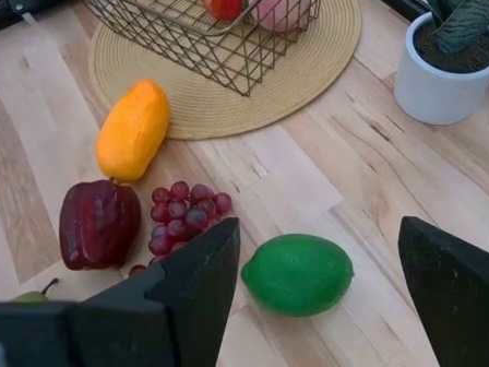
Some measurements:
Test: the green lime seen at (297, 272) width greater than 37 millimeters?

yep

